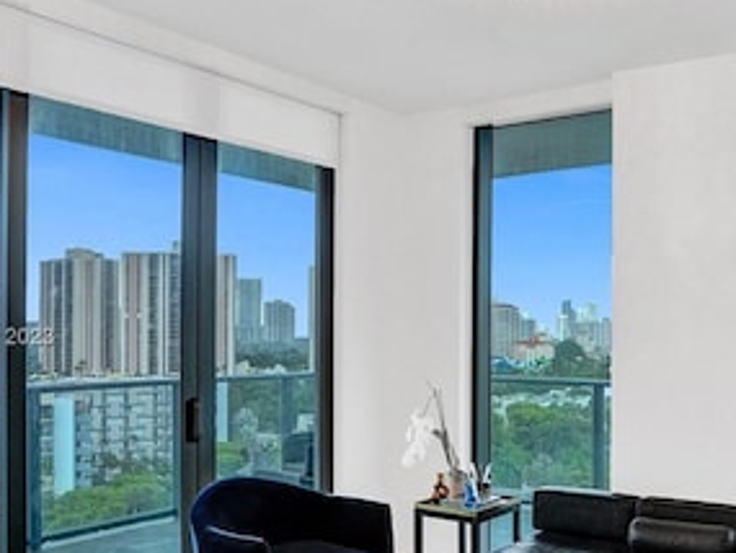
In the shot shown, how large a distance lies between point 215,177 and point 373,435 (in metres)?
1.86

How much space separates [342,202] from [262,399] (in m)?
1.28

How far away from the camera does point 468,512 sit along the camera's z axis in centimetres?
392

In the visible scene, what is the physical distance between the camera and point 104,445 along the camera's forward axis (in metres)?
4.06

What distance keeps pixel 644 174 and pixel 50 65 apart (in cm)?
280

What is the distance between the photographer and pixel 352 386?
16.5 feet

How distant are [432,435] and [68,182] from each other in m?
2.13

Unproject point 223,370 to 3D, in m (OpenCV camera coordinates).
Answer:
(-0.73, 0.52, 4.47)

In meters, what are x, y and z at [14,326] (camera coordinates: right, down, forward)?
(-1.43, 0.23, 3.74)

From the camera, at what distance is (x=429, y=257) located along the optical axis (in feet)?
17.0

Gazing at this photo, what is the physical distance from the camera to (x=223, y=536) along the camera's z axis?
313cm

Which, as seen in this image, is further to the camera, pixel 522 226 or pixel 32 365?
pixel 522 226

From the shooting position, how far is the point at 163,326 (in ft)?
14.0

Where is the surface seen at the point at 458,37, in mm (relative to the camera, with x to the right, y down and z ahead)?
(461, -1144, 3912)

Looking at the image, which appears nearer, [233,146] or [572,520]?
[572,520]

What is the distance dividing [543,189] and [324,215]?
1.36m

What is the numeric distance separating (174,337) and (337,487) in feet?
4.48

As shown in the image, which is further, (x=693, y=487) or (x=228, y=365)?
(x=228, y=365)

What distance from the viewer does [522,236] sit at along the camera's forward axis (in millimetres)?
4905

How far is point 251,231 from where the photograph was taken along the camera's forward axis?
15.5ft

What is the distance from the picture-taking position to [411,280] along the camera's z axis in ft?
17.2
